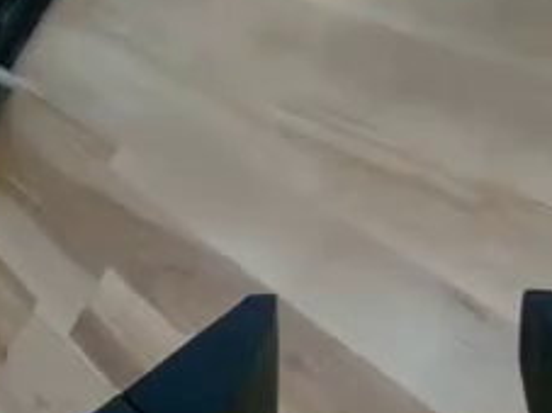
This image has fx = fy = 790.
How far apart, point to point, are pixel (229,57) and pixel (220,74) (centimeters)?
1.1 cm
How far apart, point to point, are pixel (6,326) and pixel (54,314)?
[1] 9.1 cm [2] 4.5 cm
2
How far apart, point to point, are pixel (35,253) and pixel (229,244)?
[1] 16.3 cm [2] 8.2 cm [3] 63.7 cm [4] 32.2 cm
1
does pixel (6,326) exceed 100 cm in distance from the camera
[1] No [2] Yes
1
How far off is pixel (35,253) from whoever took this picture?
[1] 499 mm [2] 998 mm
1
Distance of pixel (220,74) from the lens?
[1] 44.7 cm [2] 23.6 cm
1
